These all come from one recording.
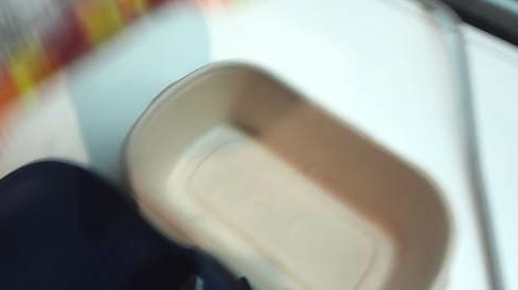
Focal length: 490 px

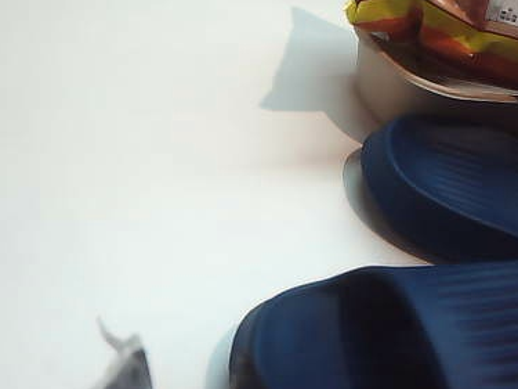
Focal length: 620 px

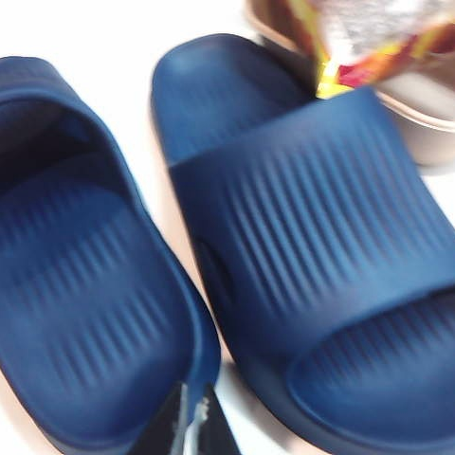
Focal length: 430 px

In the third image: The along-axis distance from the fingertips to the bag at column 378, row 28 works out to 14 centimetres.
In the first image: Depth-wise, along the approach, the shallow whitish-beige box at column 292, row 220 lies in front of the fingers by 16 centimetres.
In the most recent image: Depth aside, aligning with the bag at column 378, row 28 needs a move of 7 centimetres right and 6 centimetres up.
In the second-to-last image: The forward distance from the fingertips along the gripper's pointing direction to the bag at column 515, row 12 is 24 centimetres.
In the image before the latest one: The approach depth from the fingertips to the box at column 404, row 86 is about 24 centimetres.
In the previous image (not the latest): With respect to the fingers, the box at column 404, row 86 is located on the right.
